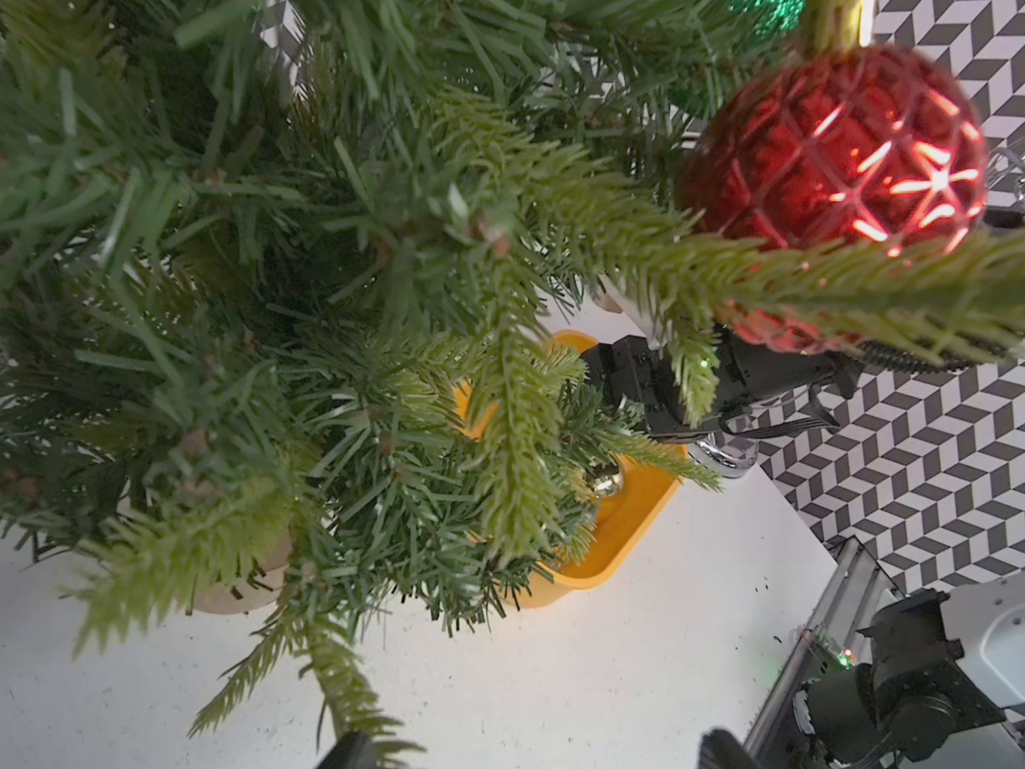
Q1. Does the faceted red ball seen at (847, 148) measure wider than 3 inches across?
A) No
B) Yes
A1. A)

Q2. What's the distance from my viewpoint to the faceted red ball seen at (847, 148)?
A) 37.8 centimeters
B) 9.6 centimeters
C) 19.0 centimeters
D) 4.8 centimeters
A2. B)

